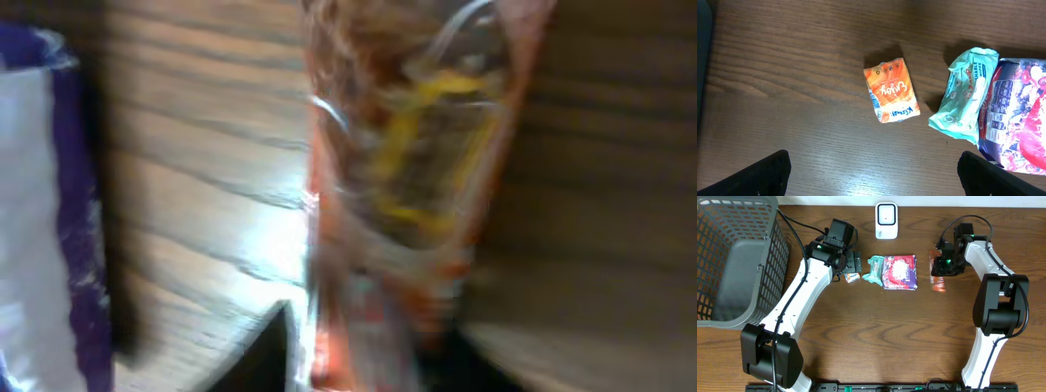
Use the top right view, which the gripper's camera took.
Input: how big is the small orange packet @ <891, 91> lengthwise
[centimetres]
Output: That's around 7.2 centimeters.
Input: Quick one: is the small orange packet @ <891, 91> under 12 centimeters wide? (Y/N)
Output: Y.
Input: Need depth of the small orange packet @ <891, 91> from the camera. [centimetres]
Output: Estimated at 20.9 centimeters.
